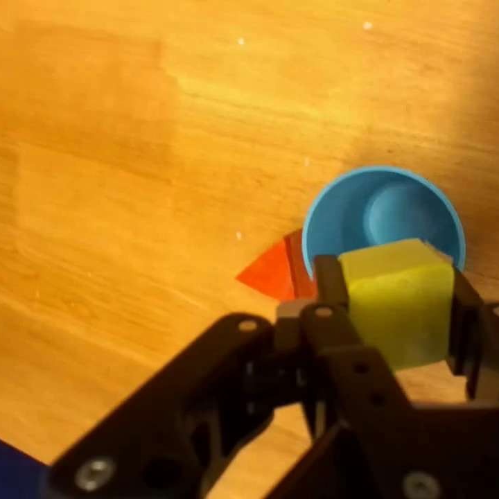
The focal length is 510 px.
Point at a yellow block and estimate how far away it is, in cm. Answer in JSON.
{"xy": [400, 312], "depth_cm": 14.6}
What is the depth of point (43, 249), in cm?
46.4
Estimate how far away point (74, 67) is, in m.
0.406
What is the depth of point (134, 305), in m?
0.432
